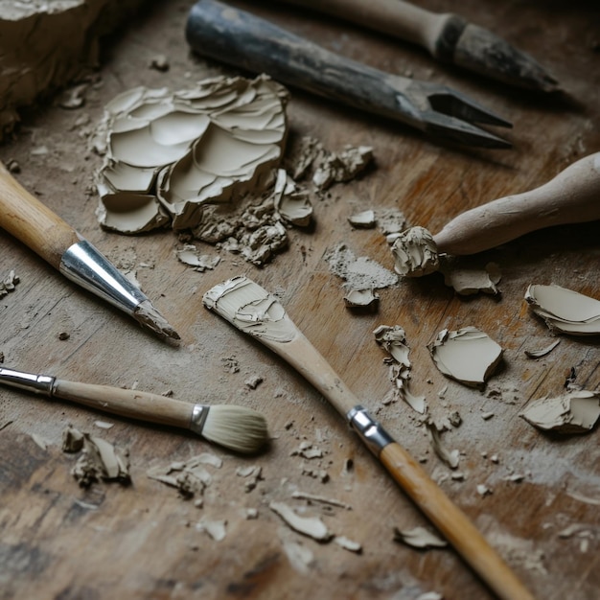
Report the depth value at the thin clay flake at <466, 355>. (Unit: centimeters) 42.2 cm.
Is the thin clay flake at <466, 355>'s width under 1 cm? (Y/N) N.
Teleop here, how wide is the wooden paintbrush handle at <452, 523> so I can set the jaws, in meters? 0.010 m.
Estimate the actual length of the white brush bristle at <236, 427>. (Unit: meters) 0.023 m.
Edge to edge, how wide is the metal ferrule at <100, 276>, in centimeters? 1.4 cm.
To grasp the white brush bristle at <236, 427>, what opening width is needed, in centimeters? 1.6 cm.
